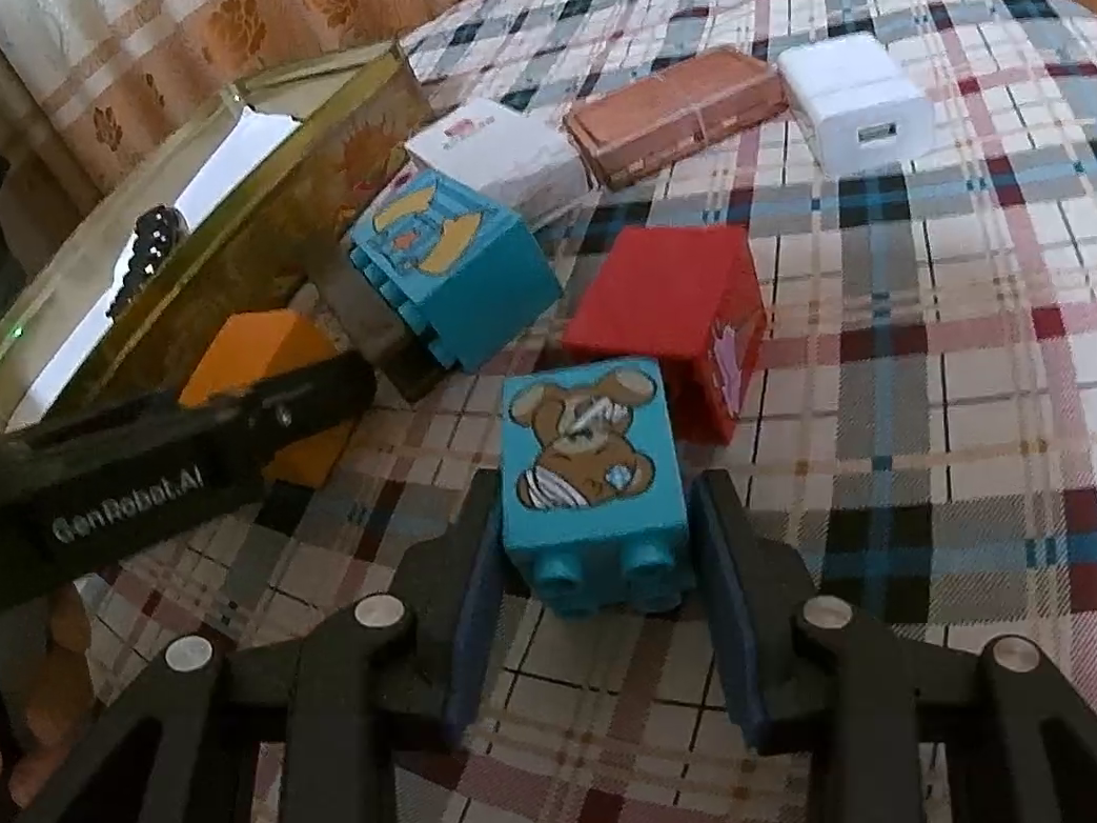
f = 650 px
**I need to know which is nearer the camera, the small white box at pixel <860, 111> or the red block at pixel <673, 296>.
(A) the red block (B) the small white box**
A

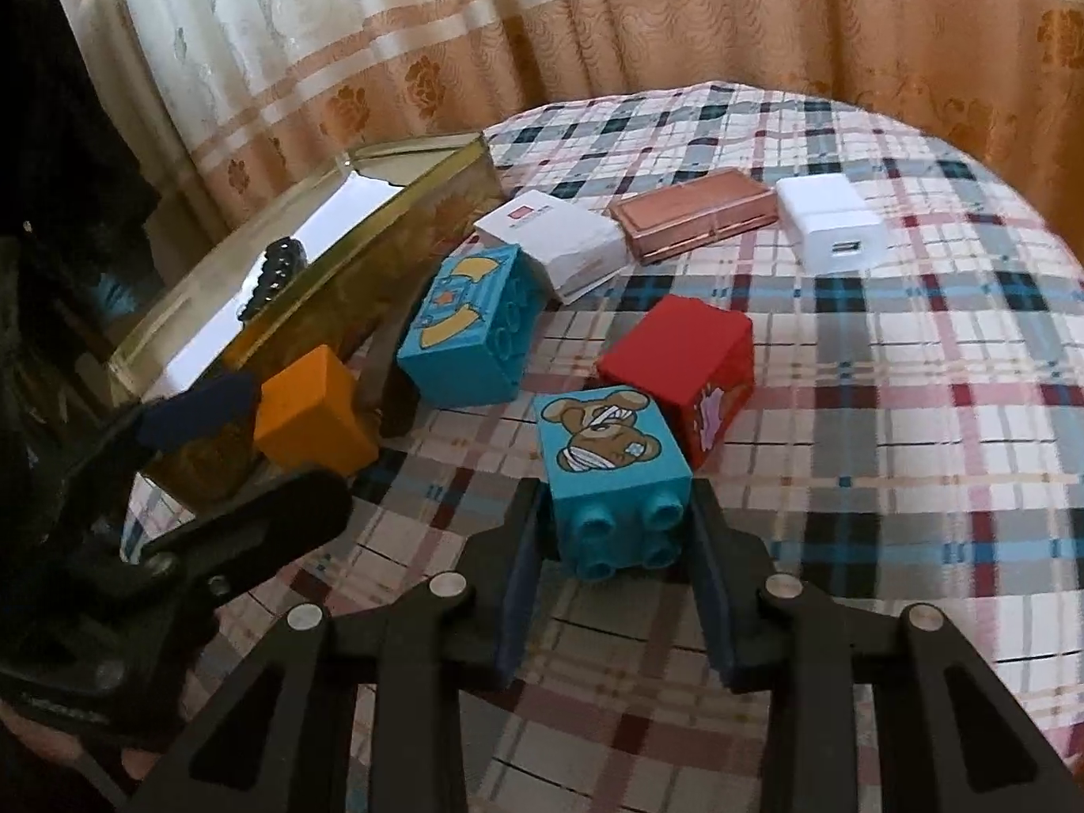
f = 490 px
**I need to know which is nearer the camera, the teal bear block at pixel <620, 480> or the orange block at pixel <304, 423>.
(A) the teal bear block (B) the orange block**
A

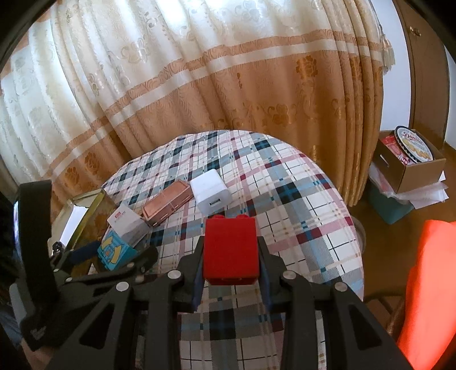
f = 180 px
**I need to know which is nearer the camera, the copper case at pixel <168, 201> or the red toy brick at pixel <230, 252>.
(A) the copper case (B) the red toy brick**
B

